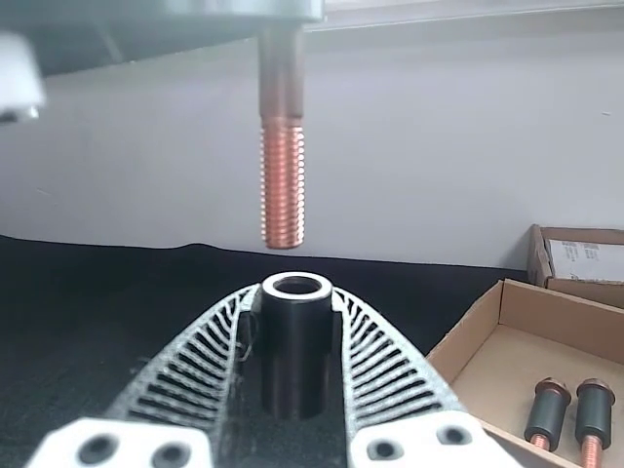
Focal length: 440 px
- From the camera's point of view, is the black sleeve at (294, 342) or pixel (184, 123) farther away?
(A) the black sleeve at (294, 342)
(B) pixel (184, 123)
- B
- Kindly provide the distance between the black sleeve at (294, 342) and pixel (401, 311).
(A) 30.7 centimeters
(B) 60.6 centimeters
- A
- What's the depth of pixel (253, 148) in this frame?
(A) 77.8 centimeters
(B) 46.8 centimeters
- B
